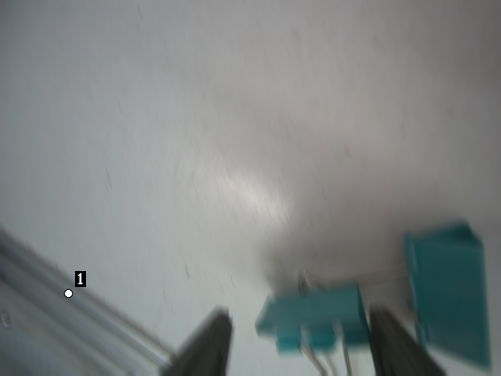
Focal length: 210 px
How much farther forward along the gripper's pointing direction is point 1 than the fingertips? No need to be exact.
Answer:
50 mm from the fingertips.
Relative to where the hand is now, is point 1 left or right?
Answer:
Easy: left.
